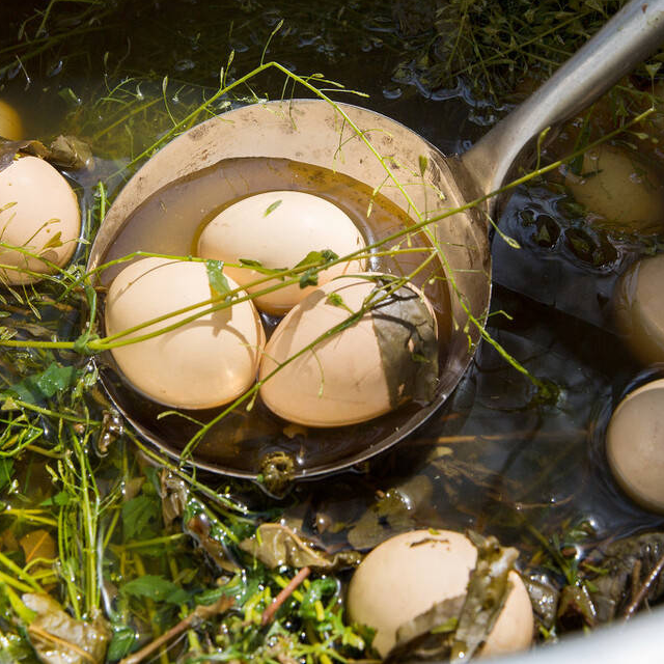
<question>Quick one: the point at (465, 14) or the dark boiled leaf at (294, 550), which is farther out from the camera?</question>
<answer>Seen from the camera, of the dark boiled leaf at (294, 550) and the point at (465, 14) the further one is the point at (465, 14).</answer>
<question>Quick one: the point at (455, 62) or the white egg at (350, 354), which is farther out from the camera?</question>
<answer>Seen from the camera, of the white egg at (350, 354) and the point at (455, 62) the further one is the point at (455, 62).</answer>
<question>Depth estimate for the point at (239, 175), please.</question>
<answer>The estimated depth of the point at (239, 175) from the camera is 0.390 m.</answer>
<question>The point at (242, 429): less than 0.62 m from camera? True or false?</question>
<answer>True</answer>
